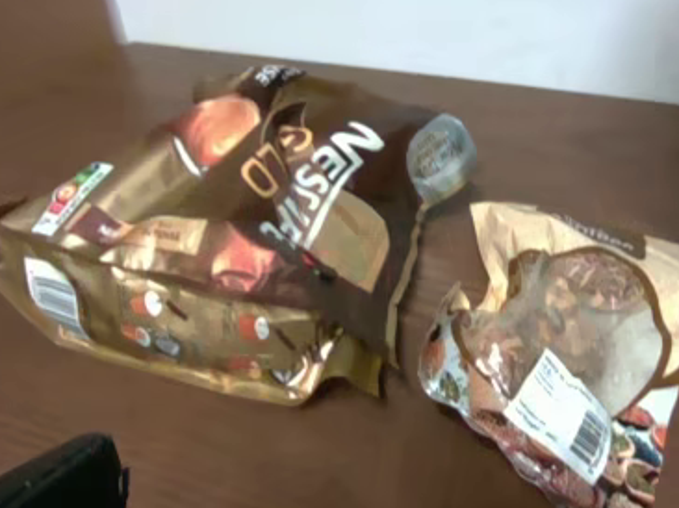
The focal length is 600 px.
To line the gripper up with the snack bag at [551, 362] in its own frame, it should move 61 millimeters to the right and 92 millimeters down.
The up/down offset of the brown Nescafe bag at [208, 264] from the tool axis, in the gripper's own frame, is 49 millimeters down.
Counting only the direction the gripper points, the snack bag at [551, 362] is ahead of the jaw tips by 157 millimeters.
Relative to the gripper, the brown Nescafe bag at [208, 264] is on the left.
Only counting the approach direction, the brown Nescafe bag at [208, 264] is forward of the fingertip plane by 171 millimeters.
